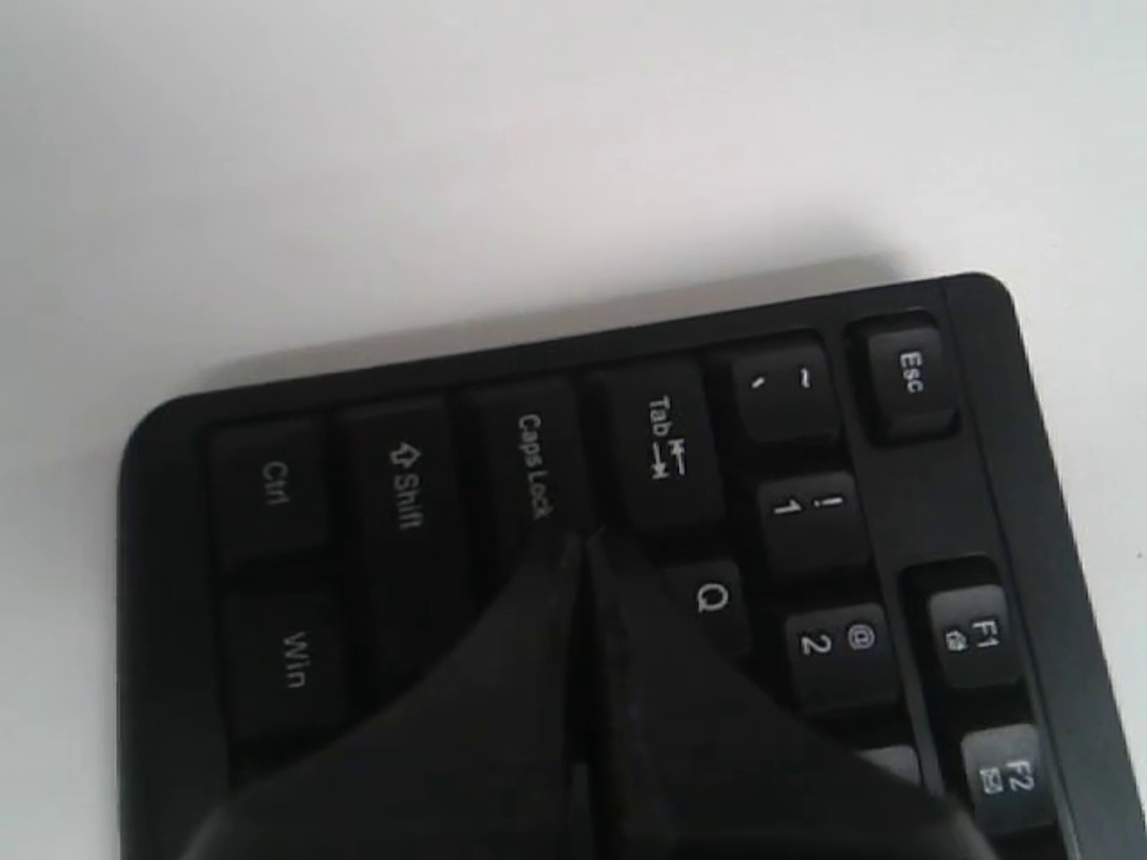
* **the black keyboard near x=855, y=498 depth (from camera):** 13.1 centimetres
